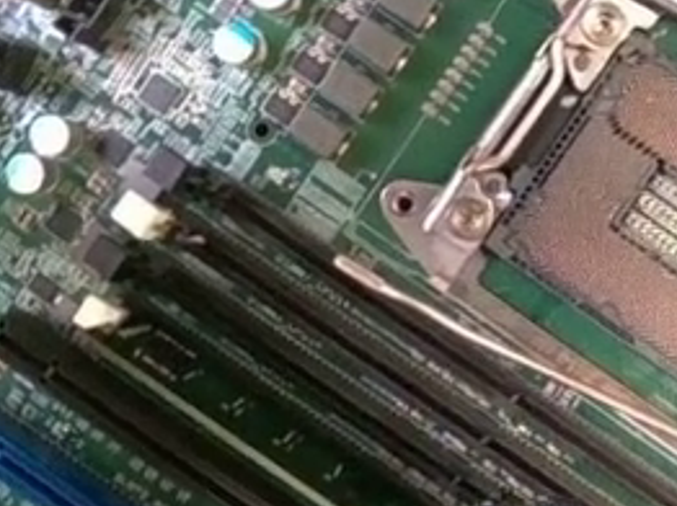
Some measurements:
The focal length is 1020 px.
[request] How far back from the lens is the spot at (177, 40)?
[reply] Roughly 21.3cm
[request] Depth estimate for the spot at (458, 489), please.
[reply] Roughly 20.5cm
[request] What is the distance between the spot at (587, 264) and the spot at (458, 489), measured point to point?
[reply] Roughly 5.2cm
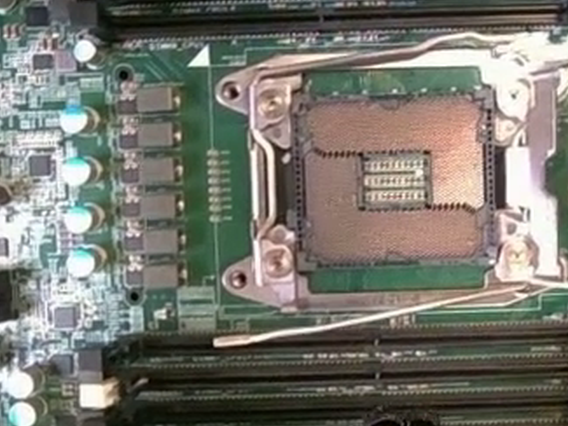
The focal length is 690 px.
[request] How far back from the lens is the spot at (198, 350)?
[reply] Roughly 20.8cm
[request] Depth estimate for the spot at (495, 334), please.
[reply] Roughly 19.8cm
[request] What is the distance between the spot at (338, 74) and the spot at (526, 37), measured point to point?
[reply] Roughly 5.6cm
